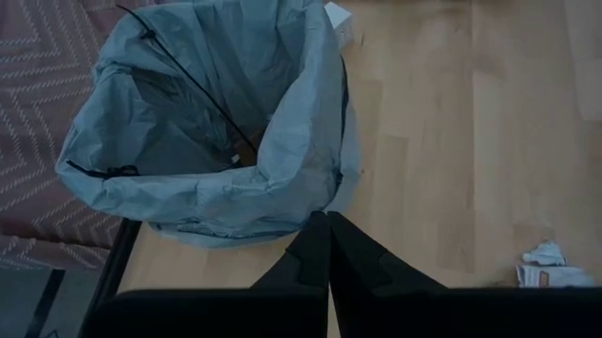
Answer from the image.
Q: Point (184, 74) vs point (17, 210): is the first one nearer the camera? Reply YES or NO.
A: YES
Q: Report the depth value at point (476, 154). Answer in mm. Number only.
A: 408
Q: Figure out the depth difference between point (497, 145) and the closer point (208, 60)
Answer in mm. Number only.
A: 90
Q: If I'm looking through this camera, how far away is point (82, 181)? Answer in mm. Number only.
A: 220
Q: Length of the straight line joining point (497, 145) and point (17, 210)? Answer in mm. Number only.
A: 1122
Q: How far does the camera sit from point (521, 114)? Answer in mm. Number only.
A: 417
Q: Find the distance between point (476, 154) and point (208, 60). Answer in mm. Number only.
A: 357
